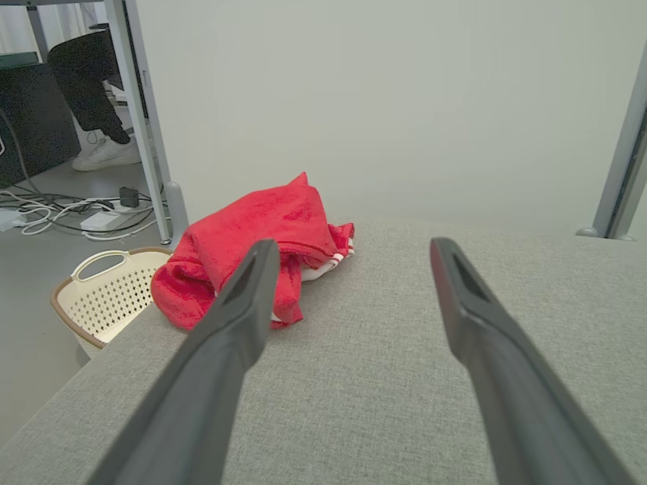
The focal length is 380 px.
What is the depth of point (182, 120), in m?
0.87
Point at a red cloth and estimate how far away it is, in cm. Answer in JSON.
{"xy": [278, 213], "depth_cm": 32.6}
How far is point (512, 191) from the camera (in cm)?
76.5
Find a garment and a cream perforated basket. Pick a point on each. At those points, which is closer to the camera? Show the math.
Garment: at (83, 57), depth: about 173.0 cm
Cream perforated basket: at (97, 301), depth: about 79.3 cm
Depths: 79.3 < 173.0
Answer: cream perforated basket
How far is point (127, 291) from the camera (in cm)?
84.5
